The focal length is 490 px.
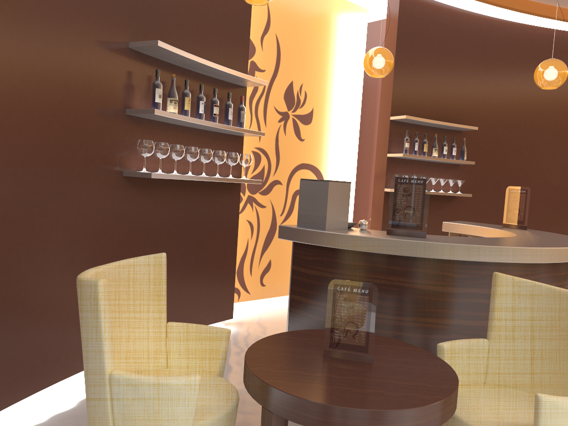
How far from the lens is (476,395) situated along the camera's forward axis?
2.32 meters

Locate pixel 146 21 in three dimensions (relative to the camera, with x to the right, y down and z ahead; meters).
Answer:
(-0.96, -1.35, 3.45)

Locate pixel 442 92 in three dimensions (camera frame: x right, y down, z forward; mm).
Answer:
(2048, -1560, 6362)

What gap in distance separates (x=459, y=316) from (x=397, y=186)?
3.00 feet

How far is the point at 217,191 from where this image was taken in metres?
4.29

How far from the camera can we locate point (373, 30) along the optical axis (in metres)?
7.11

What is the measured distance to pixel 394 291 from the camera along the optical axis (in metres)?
3.12

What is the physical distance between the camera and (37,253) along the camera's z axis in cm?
276

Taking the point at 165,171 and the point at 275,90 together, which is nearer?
the point at 165,171

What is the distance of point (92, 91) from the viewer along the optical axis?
10.1 ft

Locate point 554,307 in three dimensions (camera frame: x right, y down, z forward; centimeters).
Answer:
(130, 45, 237)

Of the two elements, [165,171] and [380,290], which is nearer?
[380,290]

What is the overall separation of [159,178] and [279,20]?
289 cm

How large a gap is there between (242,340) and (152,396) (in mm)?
2580

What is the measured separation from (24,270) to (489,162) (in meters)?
6.00

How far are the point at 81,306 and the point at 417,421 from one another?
1278 millimetres

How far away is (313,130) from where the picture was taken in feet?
20.2

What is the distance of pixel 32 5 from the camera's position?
8.49 feet

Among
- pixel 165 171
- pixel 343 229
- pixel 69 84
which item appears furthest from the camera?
pixel 165 171

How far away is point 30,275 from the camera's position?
2.73 m

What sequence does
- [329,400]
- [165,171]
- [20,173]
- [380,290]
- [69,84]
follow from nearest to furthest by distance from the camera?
[329,400] < [20,173] < [69,84] < [380,290] < [165,171]

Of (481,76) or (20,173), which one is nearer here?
(20,173)

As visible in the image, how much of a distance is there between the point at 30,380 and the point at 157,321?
1.00 m
